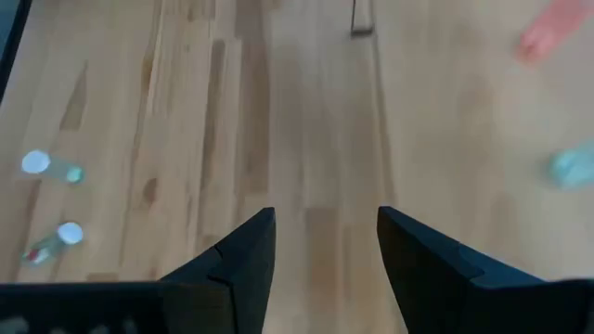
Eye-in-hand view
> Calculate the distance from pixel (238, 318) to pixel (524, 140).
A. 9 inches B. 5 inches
A. 9 inches
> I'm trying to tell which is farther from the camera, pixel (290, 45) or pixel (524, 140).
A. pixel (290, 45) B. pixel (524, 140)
A. pixel (290, 45)
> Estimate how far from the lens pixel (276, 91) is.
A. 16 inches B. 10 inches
A. 16 inches
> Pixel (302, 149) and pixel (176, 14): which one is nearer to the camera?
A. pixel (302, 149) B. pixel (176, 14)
A. pixel (302, 149)
